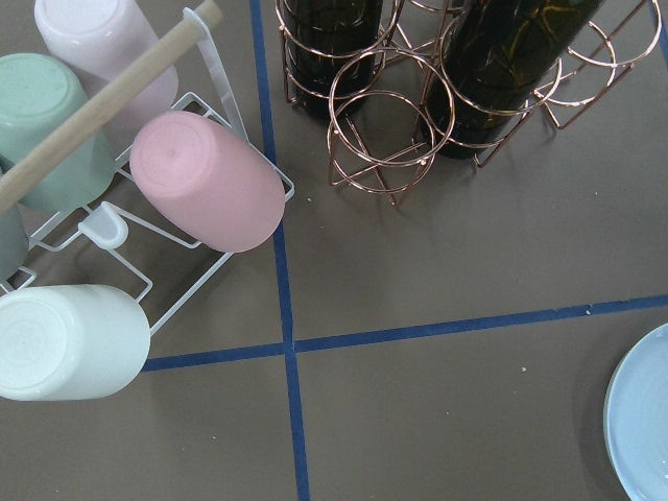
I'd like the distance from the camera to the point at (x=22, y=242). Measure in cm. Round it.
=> 33
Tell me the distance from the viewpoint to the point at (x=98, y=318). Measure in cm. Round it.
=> 27
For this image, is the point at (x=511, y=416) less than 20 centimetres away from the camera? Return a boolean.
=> False
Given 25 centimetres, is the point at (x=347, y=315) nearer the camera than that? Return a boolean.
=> False
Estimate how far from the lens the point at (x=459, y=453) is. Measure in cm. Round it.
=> 40
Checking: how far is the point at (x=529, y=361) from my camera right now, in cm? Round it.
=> 42
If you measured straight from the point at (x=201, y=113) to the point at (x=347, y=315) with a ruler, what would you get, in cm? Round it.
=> 22
